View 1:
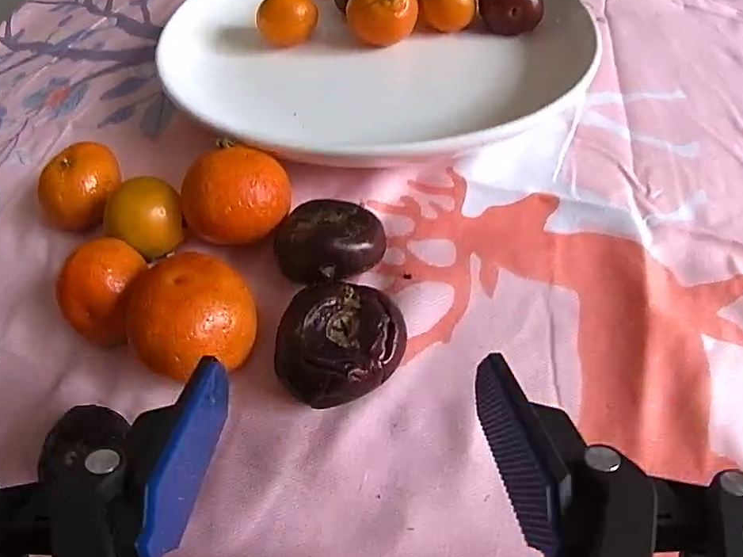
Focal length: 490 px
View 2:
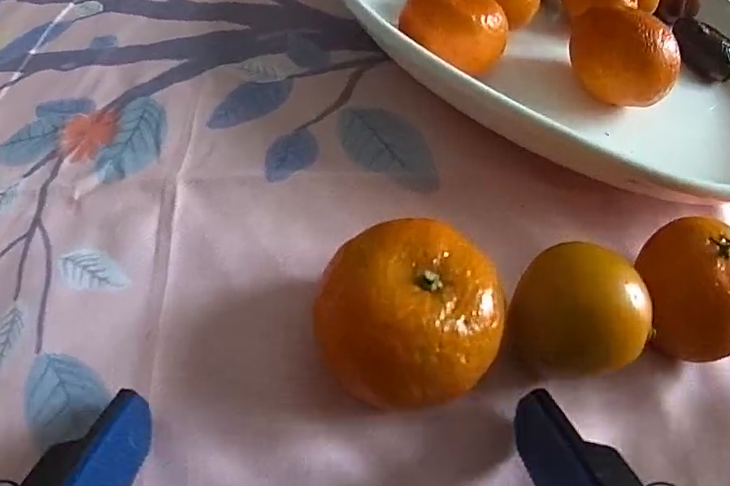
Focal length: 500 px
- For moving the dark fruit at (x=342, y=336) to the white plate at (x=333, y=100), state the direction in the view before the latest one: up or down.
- up
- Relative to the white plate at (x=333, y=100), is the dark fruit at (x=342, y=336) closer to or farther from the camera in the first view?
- closer
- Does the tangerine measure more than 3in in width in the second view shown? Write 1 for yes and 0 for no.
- 0
